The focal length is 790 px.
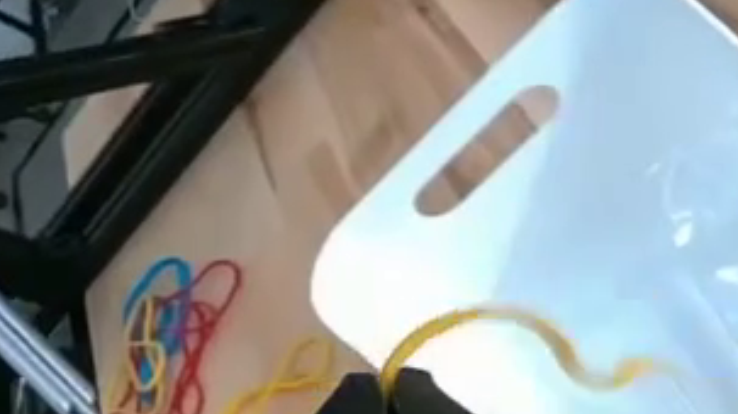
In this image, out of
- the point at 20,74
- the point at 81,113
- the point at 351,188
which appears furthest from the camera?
the point at 81,113

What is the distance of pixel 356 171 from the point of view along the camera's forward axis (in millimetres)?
395

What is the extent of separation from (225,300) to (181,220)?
0.085 meters

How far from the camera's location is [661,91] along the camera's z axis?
0.236 metres

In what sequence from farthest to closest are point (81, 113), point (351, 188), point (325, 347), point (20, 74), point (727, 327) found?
1. point (81, 113)
2. point (20, 74)
3. point (351, 188)
4. point (325, 347)
5. point (727, 327)

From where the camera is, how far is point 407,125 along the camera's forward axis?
15.01 inches

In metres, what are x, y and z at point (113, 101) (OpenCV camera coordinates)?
(-0.201, -0.082, 0.617)

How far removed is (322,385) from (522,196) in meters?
0.141

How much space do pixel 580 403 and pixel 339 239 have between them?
9.8 cm

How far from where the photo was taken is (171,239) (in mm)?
497

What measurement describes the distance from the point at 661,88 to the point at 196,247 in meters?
0.308

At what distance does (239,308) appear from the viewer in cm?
42.3

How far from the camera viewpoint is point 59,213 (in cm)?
57.2

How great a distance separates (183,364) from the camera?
441 millimetres

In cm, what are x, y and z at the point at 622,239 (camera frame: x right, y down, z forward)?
(8.5, 1.2, 27.3)

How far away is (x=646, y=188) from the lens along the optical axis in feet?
0.868

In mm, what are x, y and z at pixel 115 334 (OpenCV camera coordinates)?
(-167, 84, 505)

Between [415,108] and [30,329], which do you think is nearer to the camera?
[415,108]

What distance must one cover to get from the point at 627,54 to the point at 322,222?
0.200 meters

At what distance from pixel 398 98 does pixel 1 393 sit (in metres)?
0.452

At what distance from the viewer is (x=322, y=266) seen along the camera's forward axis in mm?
261

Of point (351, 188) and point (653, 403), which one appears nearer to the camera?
point (653, 403)

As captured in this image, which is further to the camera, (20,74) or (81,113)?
(81,113)
